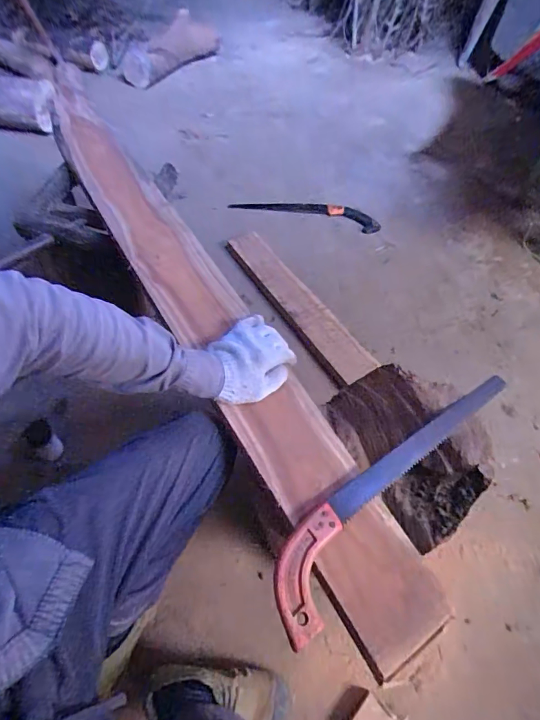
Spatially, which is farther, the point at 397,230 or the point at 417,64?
the point at 417,64

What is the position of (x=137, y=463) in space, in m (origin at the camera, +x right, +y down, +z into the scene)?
(-0.179, 0.140, 0.560)

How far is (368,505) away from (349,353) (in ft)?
2.083

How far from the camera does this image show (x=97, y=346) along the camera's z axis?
0.449 metres

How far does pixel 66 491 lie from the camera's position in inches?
20.38

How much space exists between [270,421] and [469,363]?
32.78 inches

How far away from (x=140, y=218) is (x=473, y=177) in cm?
126.3

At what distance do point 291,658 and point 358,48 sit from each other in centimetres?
263.0

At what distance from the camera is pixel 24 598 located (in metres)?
0.438

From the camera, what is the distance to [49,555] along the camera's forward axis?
472mm

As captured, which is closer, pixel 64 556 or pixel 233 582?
pixel 64 556

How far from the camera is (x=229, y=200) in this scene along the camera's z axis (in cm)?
148.4

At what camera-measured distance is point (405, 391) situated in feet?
2.190

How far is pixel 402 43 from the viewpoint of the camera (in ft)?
6.917

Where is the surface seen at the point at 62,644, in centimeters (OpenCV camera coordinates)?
(-21.3, 29.2, 42.7)

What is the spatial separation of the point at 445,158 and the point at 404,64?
3.481 ft

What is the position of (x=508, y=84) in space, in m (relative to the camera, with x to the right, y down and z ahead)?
(0.816, -0.942, 1.424)

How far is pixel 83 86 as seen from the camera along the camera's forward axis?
201.9 centimetres

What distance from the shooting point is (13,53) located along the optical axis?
76.78 inches

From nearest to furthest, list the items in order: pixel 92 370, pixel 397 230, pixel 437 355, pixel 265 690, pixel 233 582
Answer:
pixel 92 370 < pixel 265 690 < pixel 233 582 < pixel 437 355 < pixel 397 230

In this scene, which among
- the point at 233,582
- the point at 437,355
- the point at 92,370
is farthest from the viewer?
the point at 437,355

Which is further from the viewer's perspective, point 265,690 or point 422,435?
point 265,690

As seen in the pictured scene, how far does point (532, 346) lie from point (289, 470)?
98.5 centimetres
